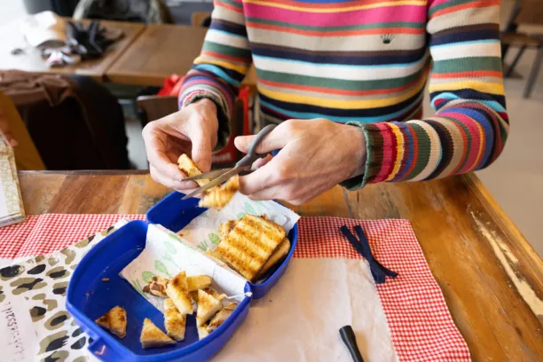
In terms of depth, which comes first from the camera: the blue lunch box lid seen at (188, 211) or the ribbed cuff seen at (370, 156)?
The ribbed cuff.

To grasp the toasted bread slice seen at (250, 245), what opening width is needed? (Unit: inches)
3 inches.

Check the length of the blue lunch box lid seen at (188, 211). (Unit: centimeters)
19 centimeters.

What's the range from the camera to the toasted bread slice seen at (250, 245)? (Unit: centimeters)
60 centimeters.

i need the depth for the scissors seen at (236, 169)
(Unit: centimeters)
61 centimeters.

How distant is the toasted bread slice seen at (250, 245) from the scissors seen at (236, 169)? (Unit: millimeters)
94 millimeters.

